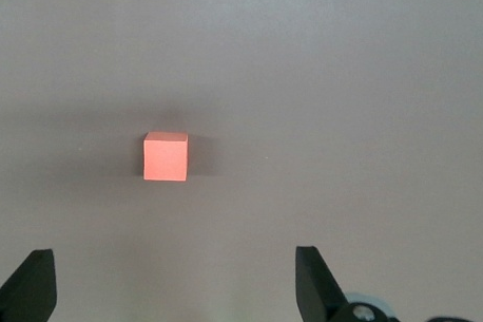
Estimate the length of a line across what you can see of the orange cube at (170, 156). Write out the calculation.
Real span ≈ 6.3 cm
Endpoints: (143, 156), (187, 156)
Apparent span = 187 - 143 = 44 px
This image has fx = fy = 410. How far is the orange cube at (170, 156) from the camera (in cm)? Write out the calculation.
Depth = focal length × real span / apparent span = 410 × 6.3 / 44 = 58.7 cm
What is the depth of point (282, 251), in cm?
68.0
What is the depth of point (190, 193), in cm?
66.5
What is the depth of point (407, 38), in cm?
62.2
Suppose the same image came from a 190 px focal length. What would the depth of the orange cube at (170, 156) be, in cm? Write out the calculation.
Depth = focal length × real span / apparent span = 190 × 6.3 / 44 = 27.2 cm
